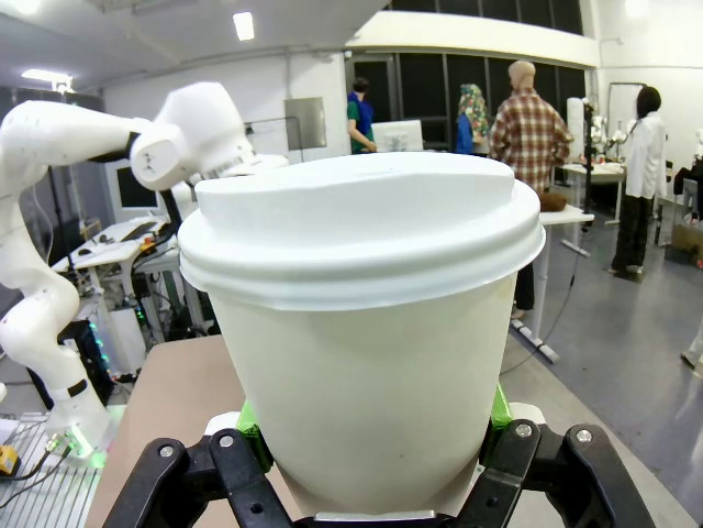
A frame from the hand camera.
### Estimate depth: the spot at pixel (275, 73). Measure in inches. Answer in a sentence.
The distance from the camera to the spot at pixel (275, 73) is 218.6 inches.

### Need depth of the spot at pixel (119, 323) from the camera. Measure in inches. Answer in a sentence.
The camera sees the spot at pixel (119, 323) at a depth of 85.9 inches.

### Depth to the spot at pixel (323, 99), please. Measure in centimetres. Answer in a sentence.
The camera is separated from the spot at pixel (323, 99) by 581.5 centimetres.

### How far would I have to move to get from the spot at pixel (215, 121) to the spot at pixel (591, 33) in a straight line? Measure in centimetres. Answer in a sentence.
The spot at pixel (215, 121) and the spot at pixel (591, 33) are 823.3 centimetres apart.

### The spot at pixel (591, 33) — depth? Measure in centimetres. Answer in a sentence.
From the lens, the spot at pixel (591, 33) is about 561.7 centimetres away.

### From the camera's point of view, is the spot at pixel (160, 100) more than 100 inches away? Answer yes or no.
yes

